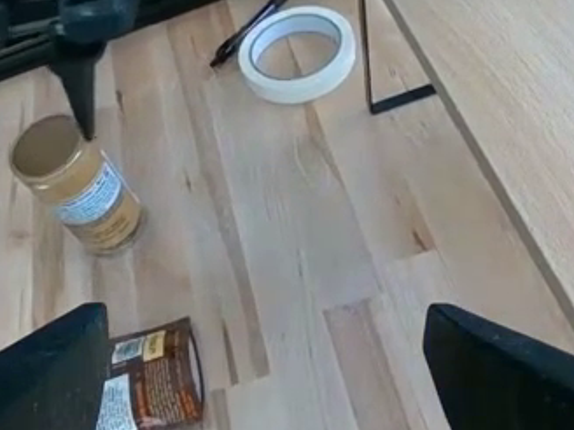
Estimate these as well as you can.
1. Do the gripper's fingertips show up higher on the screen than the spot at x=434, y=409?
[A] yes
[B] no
[A] yes
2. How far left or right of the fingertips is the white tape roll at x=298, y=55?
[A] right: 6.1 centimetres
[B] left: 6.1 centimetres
[A] right: 6.1 centimetres
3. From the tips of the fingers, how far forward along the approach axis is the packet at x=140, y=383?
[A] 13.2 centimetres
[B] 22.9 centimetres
[B] 22.9 centimetres
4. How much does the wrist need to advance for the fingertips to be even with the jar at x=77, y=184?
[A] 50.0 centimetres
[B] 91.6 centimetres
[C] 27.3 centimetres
[C] 27.3 centimetres
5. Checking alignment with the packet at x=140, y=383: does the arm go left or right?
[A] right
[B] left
[B] left
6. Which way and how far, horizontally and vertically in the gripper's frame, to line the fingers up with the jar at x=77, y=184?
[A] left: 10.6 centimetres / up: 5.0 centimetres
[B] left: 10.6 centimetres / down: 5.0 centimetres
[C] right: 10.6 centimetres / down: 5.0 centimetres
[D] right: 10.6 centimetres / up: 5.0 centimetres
[B] left: 10.6 centimetres / down: 5.0 centimetres
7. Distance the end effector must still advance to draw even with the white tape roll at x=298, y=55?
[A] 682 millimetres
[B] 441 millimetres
[B] 441 millimetres
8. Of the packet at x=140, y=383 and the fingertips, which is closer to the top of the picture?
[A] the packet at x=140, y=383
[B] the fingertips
[B] the fingertips
